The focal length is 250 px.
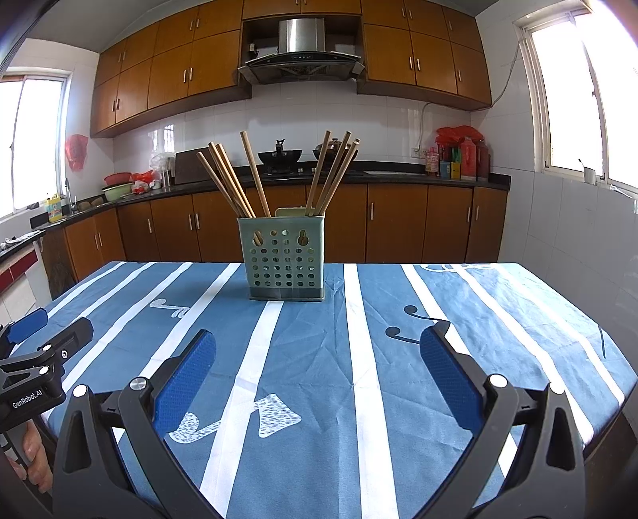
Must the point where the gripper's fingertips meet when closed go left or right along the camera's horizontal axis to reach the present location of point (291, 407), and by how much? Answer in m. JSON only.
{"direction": "left", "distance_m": 0.029}

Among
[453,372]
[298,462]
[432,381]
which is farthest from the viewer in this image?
[432,381]

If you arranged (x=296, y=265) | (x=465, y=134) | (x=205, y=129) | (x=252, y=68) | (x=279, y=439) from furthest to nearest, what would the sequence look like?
(x=205, y=129) > (x=465, y=134) > (x=252, y=68) > (x=296, y=265) > (x=279, y=439)

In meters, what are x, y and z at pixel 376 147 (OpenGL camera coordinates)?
(0.479, 0.935, -1.879)

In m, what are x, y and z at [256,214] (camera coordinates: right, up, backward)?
(-0.395, 0.281, -1.502)

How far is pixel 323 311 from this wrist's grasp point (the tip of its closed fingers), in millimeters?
253

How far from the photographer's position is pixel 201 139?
71.40 inches

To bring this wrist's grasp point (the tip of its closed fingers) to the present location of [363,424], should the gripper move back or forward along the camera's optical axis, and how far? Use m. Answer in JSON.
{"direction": "forward", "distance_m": 0.063}

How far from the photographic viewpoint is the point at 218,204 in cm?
146.6

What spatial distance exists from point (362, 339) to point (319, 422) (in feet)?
0.456

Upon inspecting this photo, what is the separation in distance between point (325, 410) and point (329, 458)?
55 millimetres

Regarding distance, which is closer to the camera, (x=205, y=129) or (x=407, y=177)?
(x=407, y=177)

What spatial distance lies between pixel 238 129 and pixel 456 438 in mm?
2226

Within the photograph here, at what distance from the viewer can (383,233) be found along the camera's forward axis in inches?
61.72

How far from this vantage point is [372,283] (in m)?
0.463

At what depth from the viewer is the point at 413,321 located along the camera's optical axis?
0.341m

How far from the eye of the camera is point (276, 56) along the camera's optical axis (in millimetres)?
1201

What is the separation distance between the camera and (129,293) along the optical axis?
0.410 m

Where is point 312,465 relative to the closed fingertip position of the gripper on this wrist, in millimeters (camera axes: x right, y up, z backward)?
(-7, -136, -23)

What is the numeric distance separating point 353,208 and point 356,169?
0.623 meters

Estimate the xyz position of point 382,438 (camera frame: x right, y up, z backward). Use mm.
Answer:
(58, -162, -175)

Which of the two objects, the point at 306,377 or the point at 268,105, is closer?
the point at 306,377

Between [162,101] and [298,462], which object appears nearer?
[298,462]

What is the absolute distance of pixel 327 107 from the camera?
175.4cm

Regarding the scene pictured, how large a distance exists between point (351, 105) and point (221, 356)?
2.069 metres

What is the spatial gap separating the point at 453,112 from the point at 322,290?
7.530 ft

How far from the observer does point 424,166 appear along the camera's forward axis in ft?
6.309
